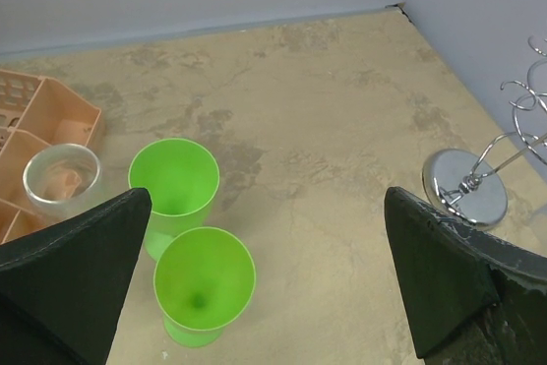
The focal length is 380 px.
Is the right half of the image free of the green cup at pixel (178, 170)? yes
Where would you grab the orange plastic file organizer at pixel (25, 113), its left or right side, to pull it out toward the nearest side edge of the image? left
